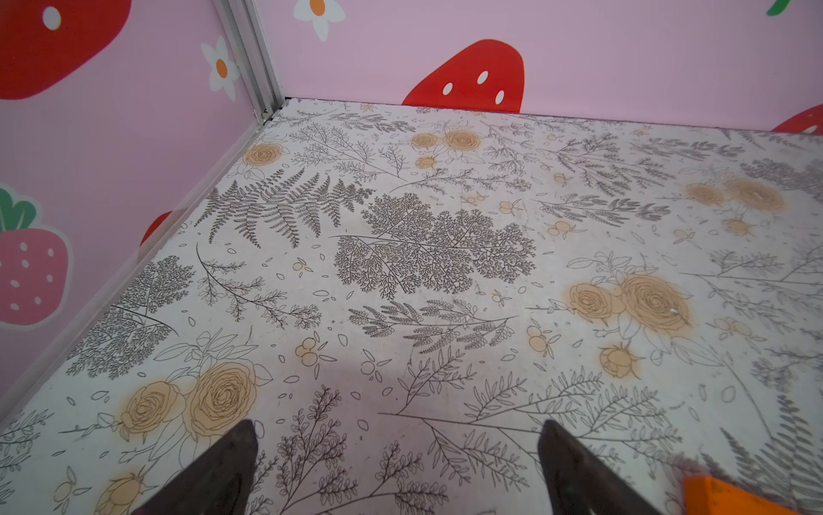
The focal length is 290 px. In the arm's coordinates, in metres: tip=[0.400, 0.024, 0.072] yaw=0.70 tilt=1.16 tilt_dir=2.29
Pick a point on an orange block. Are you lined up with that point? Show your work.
Orange block: at (713, 498)
Spot straight below the gripper: (406, 461)
Offset right in the picture: about 0.131 m
Offset up in the picture: about -0.016 m
Picture right, in the arm's axes = (cos(yaw), sin(yaw)) = (cos(0.70), sin(0.70)) = (0.765, 0.644)
Picture up, in the arm's axes = (-sin(yaw), cos(yaw)) = (-0.644, 0.765)
Move = offset right * picture right + offset up * picture up = 0.131 * (0.765, 0.644) + (-0.016) * (-0.644, 0.765) = (0.111, 0.072) m
New position = tip + move = (0.400, 0.024) + (0.111, 0.072) = (0.511, 0.096) m
Length of the move = sqrt(0.111^2 + 0.072^2) = 0.132 m
Lined up (within 0.02 m)? 0.132 >= 0.02, so no
